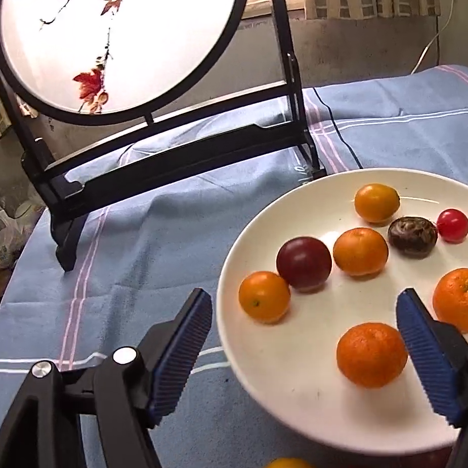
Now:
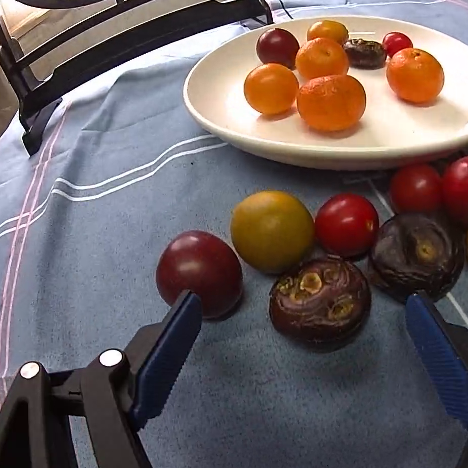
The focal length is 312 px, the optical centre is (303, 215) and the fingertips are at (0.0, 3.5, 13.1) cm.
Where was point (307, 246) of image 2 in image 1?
out of view
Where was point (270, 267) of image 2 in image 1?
out of view
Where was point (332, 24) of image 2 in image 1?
[381, 189]
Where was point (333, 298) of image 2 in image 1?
out of view
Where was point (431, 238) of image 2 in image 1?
out of view
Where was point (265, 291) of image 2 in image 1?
out of view
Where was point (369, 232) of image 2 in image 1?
out of view
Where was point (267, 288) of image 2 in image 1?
out of view
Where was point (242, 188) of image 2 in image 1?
[272, 424]
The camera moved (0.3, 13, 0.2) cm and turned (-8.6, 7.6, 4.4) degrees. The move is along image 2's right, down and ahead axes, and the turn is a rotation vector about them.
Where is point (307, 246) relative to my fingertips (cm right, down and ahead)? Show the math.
Match in image 1: out of view, so can't triangulate
Depth by eye ~ 13.8 cm
Right of the camera = (x - centre x) * depth / focal length = (307 - 303) * 13.8 / 312 = 0.2 cm
Down from the camera = (y - centre y) * depth / focal length = (246 - 215) * 13.8 / 312 = 1.4 cm
Offset = (right, down, depth) - fingertips = (0.2, 1.4, 13.8) - (0.0, 3.5, 13.1) = (0.2, -2.1, 0.7) cm
Between the fingers? no
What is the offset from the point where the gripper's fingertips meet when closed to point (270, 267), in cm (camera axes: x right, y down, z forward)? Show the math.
Match in image 1: out of view, so can't triangulate
Depth by eye ~ 13.5 cm
Right of the camera = (x - centre x) * depth / focal length = (270 - 303) * 13.5 / 312 = -1.4 cm
Down from the camera = (y - centre y) * depth / focal length = (267 - 215) * 13.5 / 312 = 2.2 cm
Offset = (right, down, depth) - fingertips = (-1.4, 2.2, 13.5) - (0.0, 3.5, 13.1) = (-1.4, -1.3, 0.4) cm
Between the fingers? maybe
